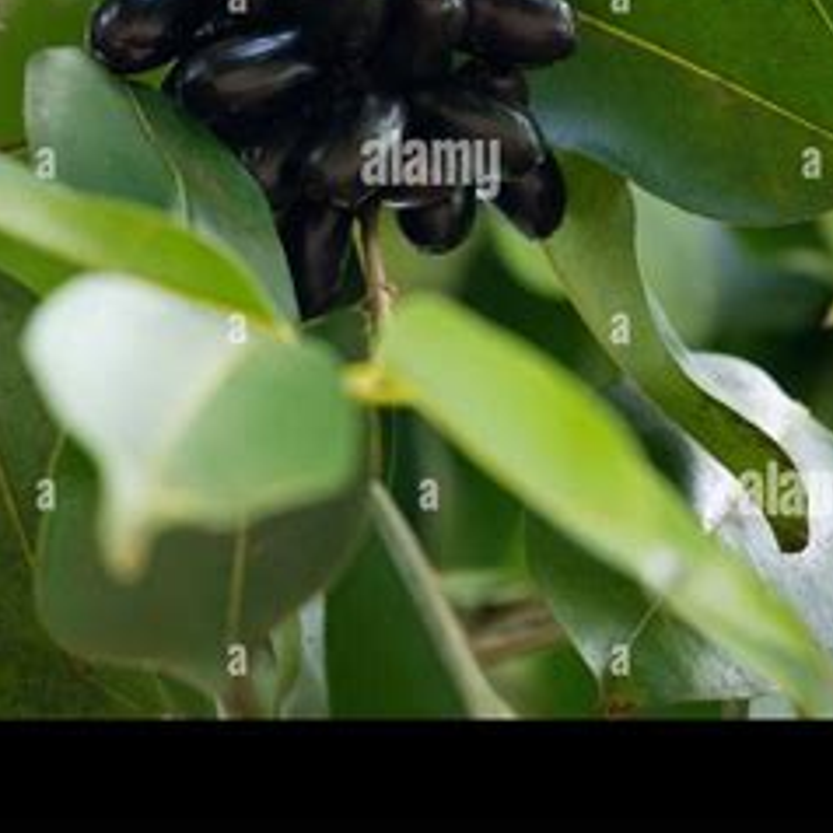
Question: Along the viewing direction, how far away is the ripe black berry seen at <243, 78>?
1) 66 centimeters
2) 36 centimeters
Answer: 1) 66 centimeters

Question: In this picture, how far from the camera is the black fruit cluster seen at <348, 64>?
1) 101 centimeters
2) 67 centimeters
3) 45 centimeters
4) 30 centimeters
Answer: 2) 67 centimeters

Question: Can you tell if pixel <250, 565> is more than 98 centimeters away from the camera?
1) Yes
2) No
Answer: 2) No

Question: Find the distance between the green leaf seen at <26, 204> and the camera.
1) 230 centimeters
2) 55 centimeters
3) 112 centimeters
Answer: 2) 55 centimeters

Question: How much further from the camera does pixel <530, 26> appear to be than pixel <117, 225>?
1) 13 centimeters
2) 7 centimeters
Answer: 1) 13 centimeters

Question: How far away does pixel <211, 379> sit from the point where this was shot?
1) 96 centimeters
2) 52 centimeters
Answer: 2) 52 centimeters

